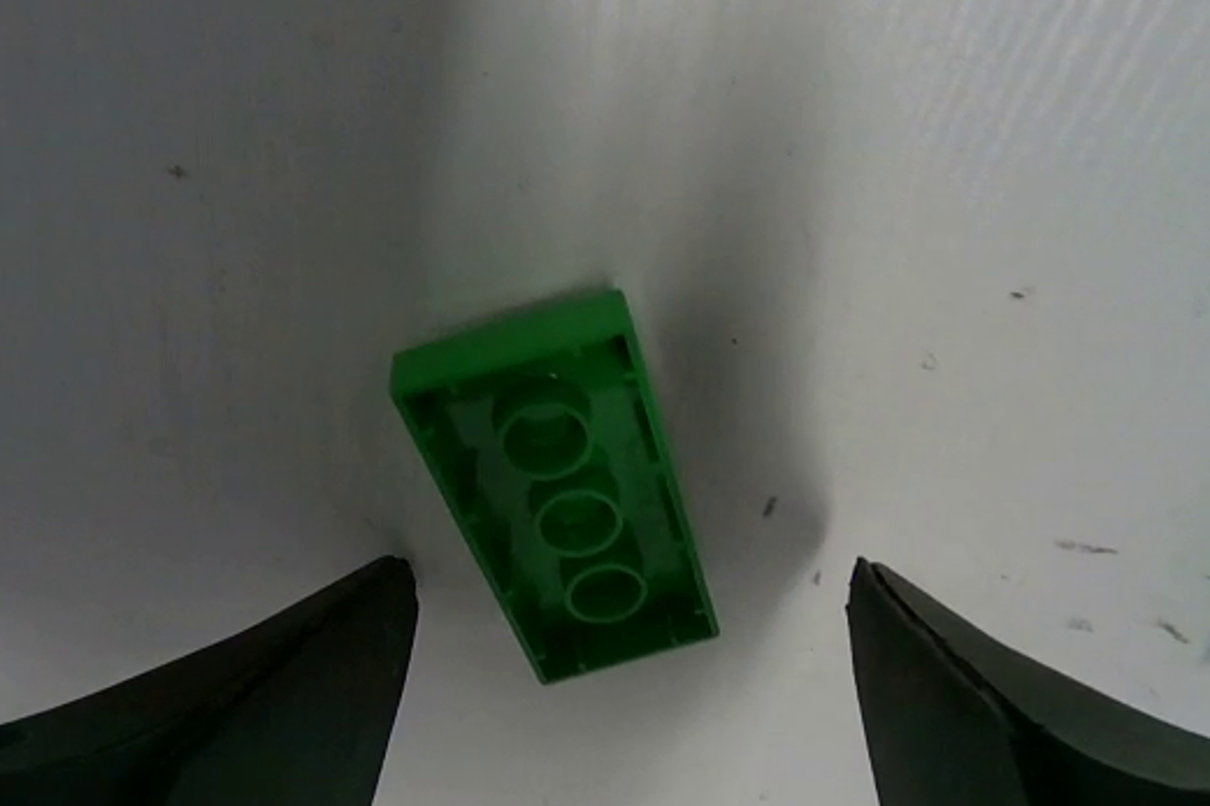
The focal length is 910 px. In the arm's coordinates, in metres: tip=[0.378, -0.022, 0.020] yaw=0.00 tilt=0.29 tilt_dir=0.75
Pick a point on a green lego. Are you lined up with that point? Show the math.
Green lego: at (530, 409)
Spot straight below the gripper: (628, 577)
Offset right in the picture ≈ -0.013 m
Offset up in the picture ≈ 0.038 m
Picture right, in the arm's axes = (cos(yaw), sin(yaw)) = (cos(0.00), sin(0.00)) = (1.000, 0.000)
Picture up, in the arm's axes = (-sin(yaw), cos(yaw)) = (0.000, 1.000)
Move = offset right × picture right + offset up × picture up = -0.013 × (1.000, 0.000) + 0.038 × (0.000, 1.000) = (-0.013, 0.038) m
Goal = tip + move = (0.378, -0.022) + (-0.013, 0.038) = (0.365, 0.016) m
Length of the move = √((-0.013)² + 0.038²) = 0.040 m
Lined up (within 0.02 m)? 0.040 ≥ 0.02, so no
